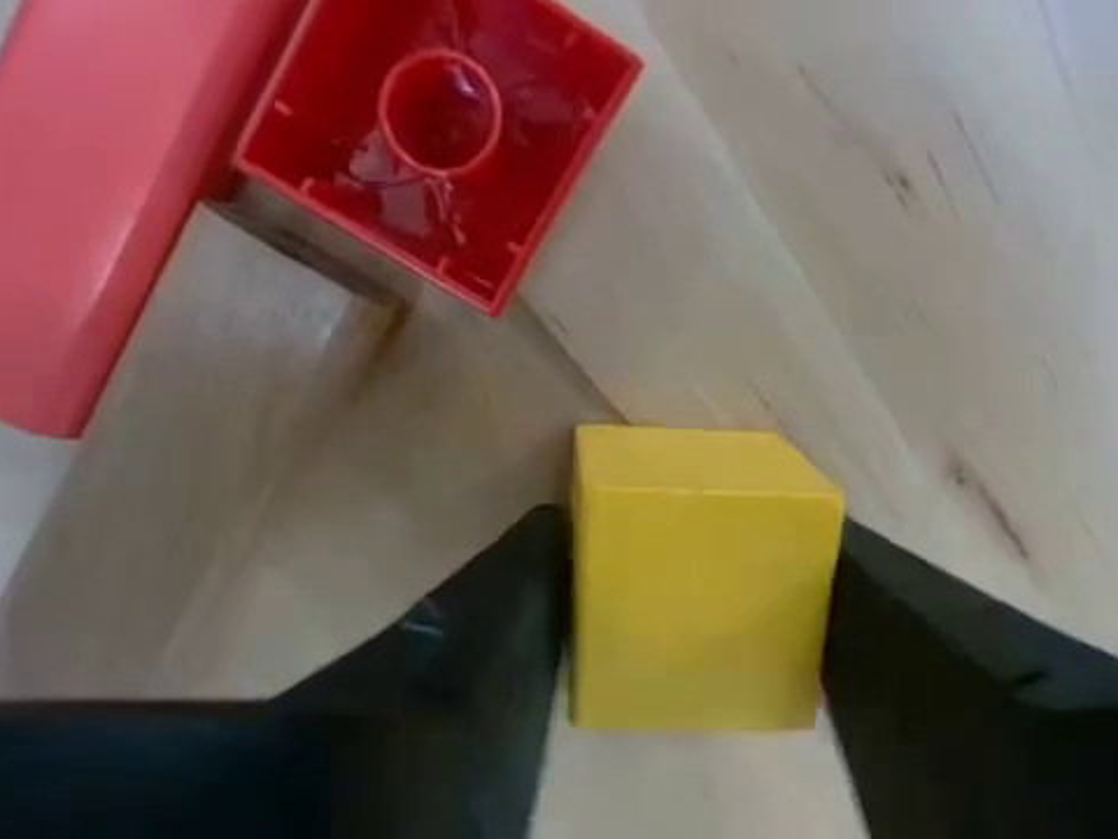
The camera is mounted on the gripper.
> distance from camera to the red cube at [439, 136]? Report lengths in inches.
3.2 inches
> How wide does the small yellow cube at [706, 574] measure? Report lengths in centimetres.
3.0 centimetres
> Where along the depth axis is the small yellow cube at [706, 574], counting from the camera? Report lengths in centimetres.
8.6 centimetres
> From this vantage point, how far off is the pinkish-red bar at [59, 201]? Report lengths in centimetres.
8.5 centimetres
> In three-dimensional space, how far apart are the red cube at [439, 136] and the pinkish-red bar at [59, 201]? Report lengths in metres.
0.045 metres
